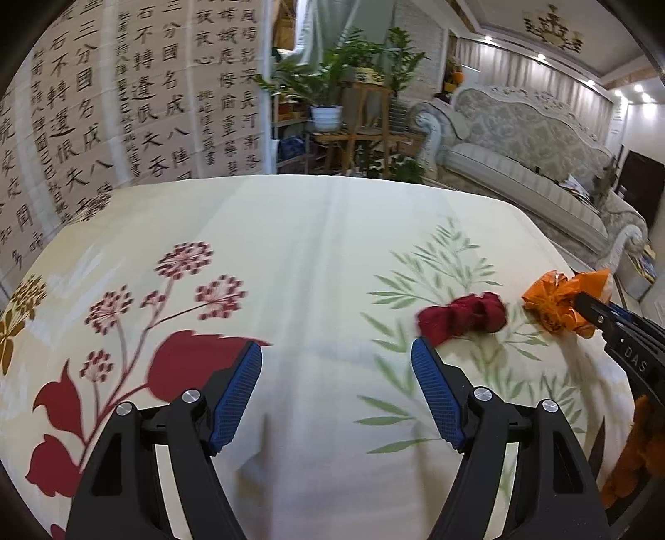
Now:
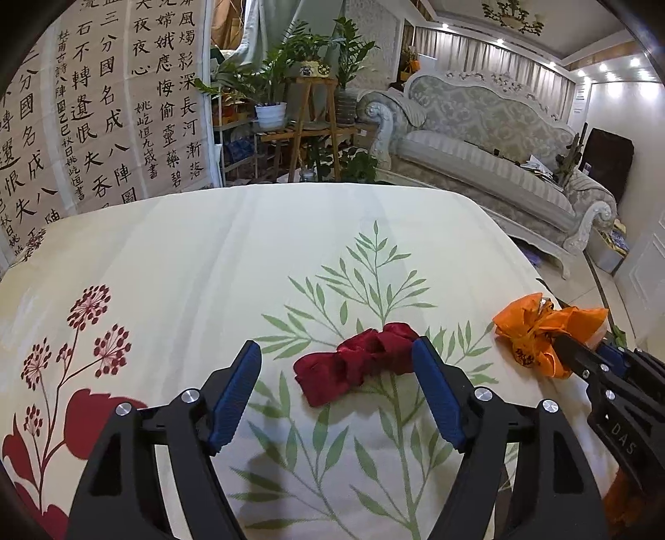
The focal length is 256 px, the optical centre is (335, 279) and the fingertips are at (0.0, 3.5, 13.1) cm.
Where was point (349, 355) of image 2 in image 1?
[459, 310]
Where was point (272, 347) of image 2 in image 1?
[386, 300]
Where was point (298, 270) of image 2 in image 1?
[396, 247]
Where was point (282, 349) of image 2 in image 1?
[394, 302]
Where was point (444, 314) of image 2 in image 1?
[507, 291]
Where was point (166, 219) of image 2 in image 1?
[258, 195]
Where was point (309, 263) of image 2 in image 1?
[404, 242]
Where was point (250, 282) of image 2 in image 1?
[358, 251]
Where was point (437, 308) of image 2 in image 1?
[502, 286]
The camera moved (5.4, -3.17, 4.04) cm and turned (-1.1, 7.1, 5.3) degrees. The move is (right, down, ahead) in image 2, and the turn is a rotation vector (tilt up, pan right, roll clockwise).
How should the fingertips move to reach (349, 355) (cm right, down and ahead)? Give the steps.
Match in image 1: (459, 310)
Lens distortion: too large to triangulate
Depth by eye ≈ 12.5 cm
Right of the camera = (x − centre x) × depth / focal length = (349 − 335) × 12.5 / 256 = 0.7 cm
Down from the camera = (y − centre y) × depth / focal length = (355 − 279) × 12.5 / 256 = 3.7 cm
From the fingertips = (right, down, depth) − fingertips = (0.7, 3.7, 12.5) − (0.0, 3.5, 13.1) = (0.7, 0.2, -0.6) cm
Between the fingers? yes
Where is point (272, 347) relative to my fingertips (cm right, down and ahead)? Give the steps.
Match in image 1: (386, 300)
Lens distortion: small
Without the rotation = (386, 300) rotated by (1.1, -7.1, -5.3) degrees = (355, 291)
Parallax in x = 355 − 272 = 83 px
Pixels from centre = 355 − 335 = 20 px
Depth = (focal length × move right − pixels from centre × move ahead) / parallax = (256 × 5.4 − 20 × 4.04) / 83 = (1382.4 − 80.8) / 83 = 1301.6 / 83 = 15.7 cm
Right of the camera ≈ -4.1 cm
Down from the camera ≈ 4.4 cm
From the fingertips = (right, down, depth) − fingertips = (-4.1, 4.4, 15.7) − (0.0, 3.5, 13.1) = (-4.1, 0.9, 2.6) cm
Between the fingers? no
